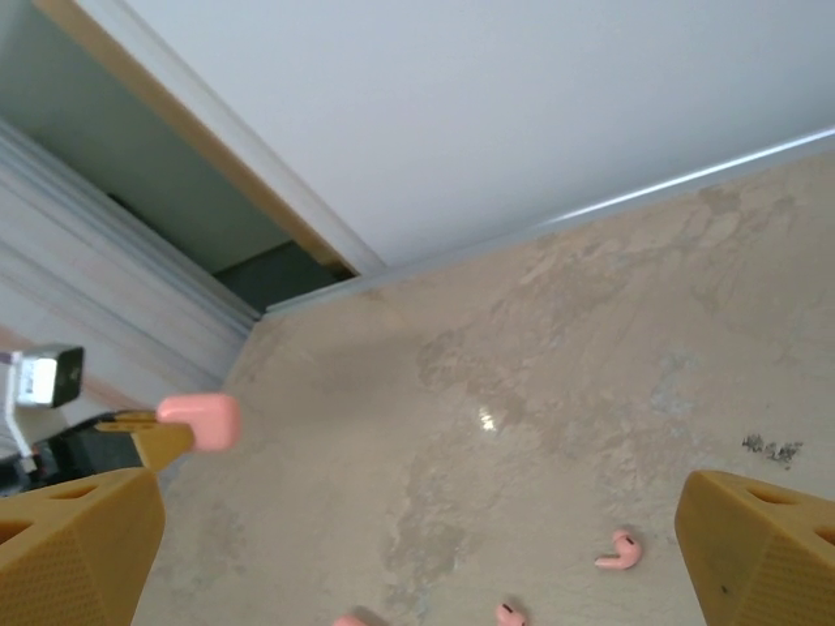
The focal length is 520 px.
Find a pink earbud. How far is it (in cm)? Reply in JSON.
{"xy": [628, 548], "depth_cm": 33.5}
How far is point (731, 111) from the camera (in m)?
0.526
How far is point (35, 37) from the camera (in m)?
0.816
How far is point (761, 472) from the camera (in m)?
0.322
